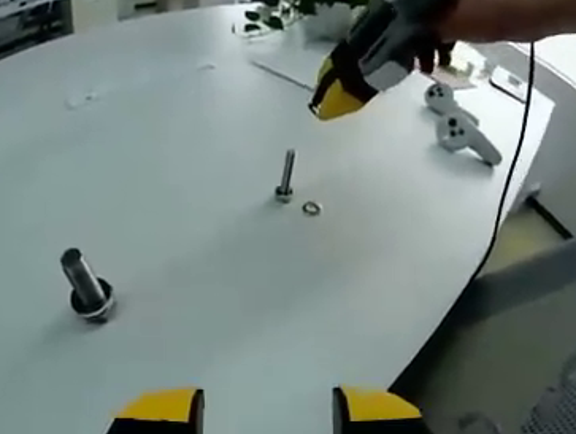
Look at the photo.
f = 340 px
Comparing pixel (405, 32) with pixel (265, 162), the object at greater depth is pixel (265, 162).
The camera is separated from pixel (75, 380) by 19.2 centimeters.
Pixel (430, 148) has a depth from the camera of 51.6 centimeters.
